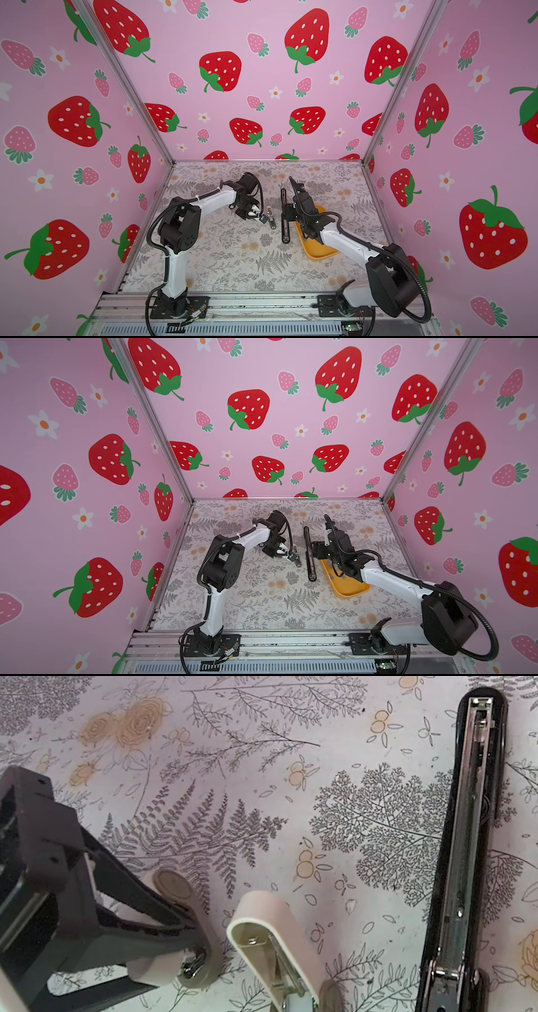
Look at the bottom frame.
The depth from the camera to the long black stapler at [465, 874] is 7.8 inches.
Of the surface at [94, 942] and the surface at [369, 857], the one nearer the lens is the surface at [94, 942].
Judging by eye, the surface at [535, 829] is 8.4 inches from the camera.
